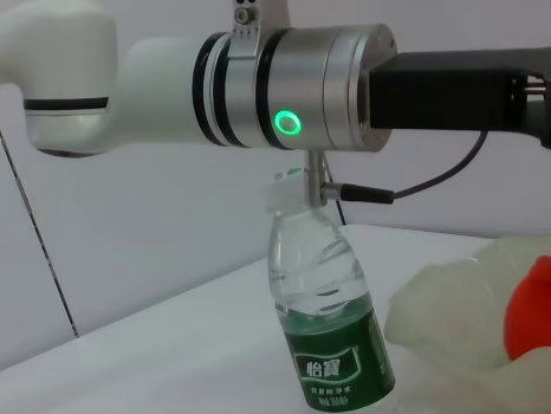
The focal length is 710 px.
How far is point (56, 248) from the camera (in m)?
0.89
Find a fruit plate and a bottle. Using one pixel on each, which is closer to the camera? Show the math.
Fruit plate: at (445, 317), depth ≈ 52.6 cm
Bottle: at (318, 288), depth ≈ 43.5 cm
Compare the depths: 43.5 < 52.6
Closer to the camera: bottle
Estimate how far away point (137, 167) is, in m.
0.91
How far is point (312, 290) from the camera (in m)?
0.44
